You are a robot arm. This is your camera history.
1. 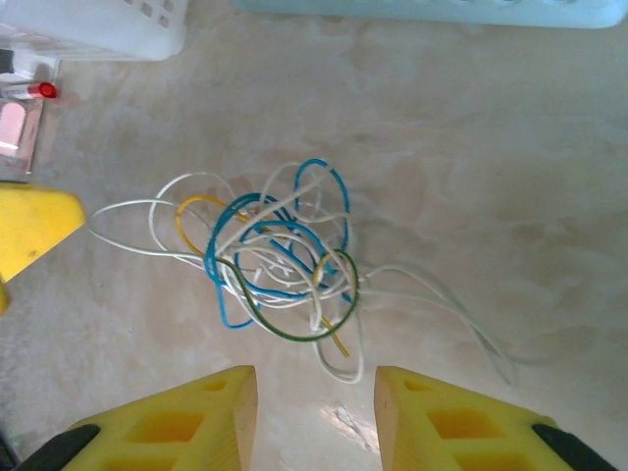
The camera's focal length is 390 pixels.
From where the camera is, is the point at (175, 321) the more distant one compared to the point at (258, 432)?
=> Yes
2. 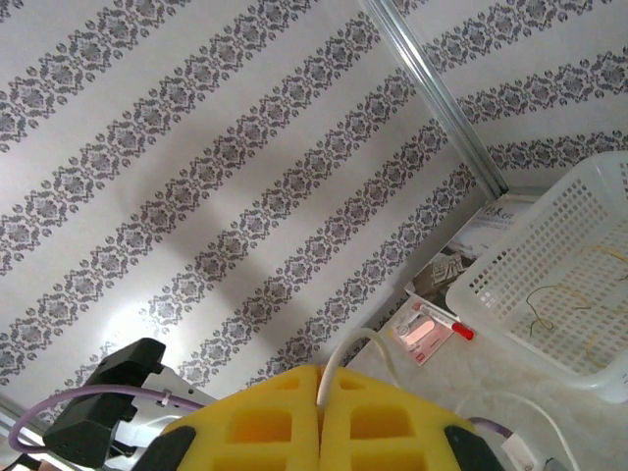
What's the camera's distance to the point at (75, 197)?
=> 66.1 centimetres
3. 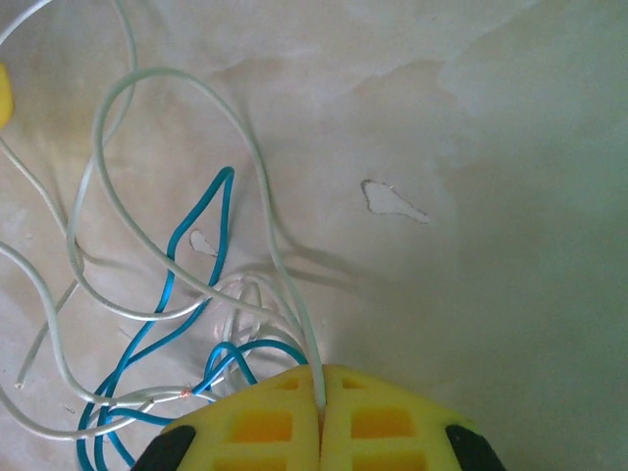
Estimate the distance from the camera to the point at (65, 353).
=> 13.2 centimetres
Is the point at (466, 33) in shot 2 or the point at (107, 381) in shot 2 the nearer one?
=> The point at (107, 381) in shot 2
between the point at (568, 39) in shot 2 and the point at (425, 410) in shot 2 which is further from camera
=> The point at (568, 39) in shot 2
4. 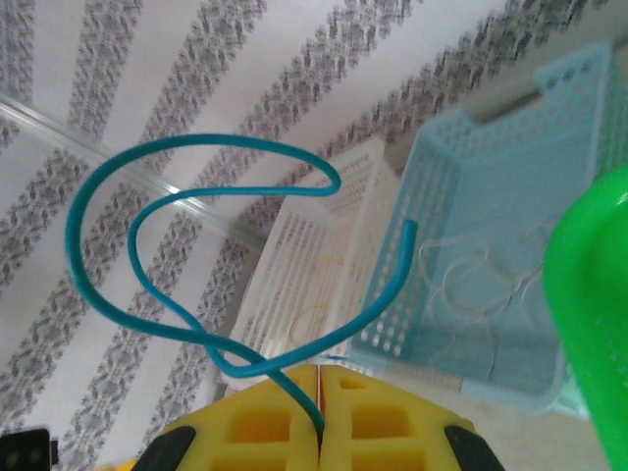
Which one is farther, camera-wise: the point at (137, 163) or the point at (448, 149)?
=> The point at (137, 163)
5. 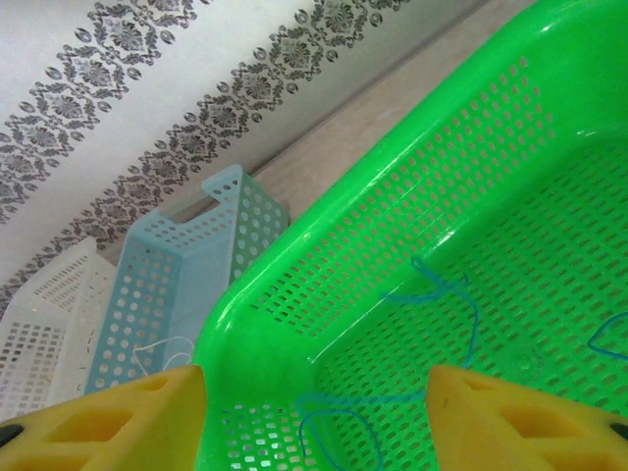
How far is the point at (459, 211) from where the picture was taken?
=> 28.2 centimetres
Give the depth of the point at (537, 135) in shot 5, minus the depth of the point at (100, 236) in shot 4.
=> -54.0 centimetres
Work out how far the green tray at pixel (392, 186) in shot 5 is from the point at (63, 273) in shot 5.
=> 51.3 centimetres
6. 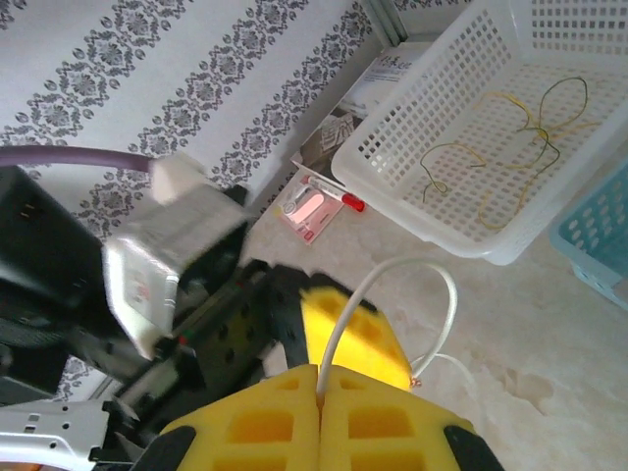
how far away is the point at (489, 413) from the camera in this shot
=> 34.4 centimetres
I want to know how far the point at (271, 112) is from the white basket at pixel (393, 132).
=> 30.6 centimetres
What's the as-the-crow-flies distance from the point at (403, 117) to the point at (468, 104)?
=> 10.3 centimetres
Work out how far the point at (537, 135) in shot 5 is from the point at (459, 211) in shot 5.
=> 7.0 centimetres
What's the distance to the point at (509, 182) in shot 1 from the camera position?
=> 13.2 centimetres
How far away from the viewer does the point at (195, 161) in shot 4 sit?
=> 79.5 centimetres
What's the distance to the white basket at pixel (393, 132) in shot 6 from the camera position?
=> 51.0 centimetres
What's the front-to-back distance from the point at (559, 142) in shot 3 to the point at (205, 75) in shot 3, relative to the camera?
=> 2.7 centimetres
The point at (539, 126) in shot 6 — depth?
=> 45.6 centimetres
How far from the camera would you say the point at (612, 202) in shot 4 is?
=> 23.2 centimetres
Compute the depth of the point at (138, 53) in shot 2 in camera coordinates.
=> 65.7 centimetres
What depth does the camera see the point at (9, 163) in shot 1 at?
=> 47.6 centimetres
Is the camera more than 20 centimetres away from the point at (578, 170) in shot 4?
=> Yes
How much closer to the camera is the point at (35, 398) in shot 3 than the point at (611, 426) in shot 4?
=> 3.9 centimetres
